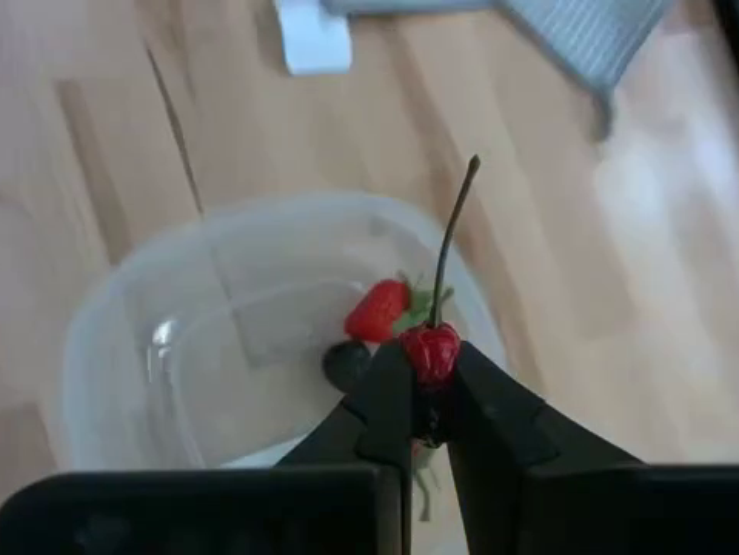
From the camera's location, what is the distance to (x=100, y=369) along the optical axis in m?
0.227

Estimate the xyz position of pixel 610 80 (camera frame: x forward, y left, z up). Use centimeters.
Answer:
(30.5, -15.1, 12.3)

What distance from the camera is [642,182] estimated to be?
0.306 m

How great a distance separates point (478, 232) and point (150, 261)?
0.169 metres

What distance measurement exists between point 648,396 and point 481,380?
265 millimetres

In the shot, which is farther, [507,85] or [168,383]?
[507,85]

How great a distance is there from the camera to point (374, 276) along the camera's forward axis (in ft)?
0.854

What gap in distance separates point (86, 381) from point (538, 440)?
220mm

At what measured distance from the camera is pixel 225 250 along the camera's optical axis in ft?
0.802

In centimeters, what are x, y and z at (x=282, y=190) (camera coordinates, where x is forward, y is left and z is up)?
(25.4, 4.3, 4.4)

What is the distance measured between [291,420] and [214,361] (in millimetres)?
46

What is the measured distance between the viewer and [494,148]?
284 mm

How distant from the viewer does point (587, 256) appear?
0.958 feet

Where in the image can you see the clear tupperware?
[208,355]

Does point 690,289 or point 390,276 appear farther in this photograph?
point 690,289

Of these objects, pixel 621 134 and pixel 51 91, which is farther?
pixel 621 134

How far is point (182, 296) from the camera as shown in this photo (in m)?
0.238

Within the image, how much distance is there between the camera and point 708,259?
0.314 metres

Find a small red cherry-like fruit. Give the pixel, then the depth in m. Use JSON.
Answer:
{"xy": [433, 353], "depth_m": 0.094}
